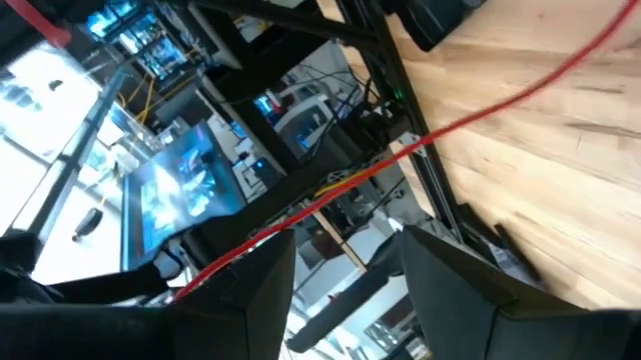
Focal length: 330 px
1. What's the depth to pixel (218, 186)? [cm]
I'd estimate 102.7 cm.
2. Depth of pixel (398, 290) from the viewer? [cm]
Roughly 464.6 cm from the viewpoint.
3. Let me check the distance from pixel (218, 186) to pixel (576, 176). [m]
Somewhere around 0.912 m.
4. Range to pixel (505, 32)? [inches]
11.3 in, roughly.
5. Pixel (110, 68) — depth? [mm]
The camera is 3825 mm from pixel (110, 68).
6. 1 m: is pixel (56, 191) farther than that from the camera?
yep
